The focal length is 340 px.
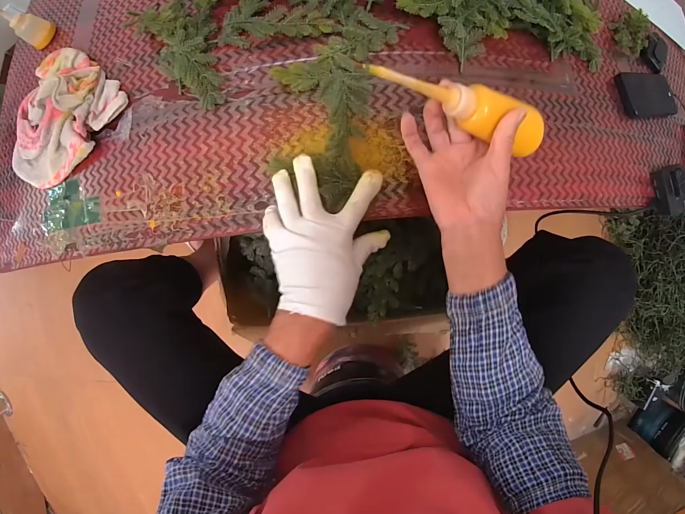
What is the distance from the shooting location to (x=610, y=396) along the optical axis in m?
0.84

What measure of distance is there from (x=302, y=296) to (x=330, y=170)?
0.456 feet

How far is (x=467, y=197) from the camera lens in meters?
0.28

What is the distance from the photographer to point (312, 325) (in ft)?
1.02

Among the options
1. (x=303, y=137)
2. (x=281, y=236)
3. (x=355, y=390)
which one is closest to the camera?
(x=281, y=236)

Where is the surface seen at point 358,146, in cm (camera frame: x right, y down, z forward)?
(1.9, -12.5, 37.5)

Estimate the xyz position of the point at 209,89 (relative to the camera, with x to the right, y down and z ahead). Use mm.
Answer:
(-159, -206, 360)

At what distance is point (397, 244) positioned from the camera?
0.55 meters

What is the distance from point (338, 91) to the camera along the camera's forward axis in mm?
338

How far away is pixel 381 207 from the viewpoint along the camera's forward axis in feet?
1.28

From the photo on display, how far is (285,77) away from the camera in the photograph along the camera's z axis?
35.5 cm

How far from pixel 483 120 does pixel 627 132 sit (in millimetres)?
368

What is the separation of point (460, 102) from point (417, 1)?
18.3cm

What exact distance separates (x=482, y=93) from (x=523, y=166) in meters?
0.18

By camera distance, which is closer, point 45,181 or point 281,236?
point 281,236

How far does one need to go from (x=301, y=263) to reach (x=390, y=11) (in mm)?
350

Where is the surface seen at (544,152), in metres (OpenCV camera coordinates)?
(0.268, -0.140, 0.382)

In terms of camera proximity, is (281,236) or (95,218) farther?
(95,218)

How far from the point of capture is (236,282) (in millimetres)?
601

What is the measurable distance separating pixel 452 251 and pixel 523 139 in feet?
0.44

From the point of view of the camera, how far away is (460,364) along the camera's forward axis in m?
0.31

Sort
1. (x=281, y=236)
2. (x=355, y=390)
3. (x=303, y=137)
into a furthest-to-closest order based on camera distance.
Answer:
1. (x=355, y=390)
2. (x=303, y=137)
3. (x=281, y=236)
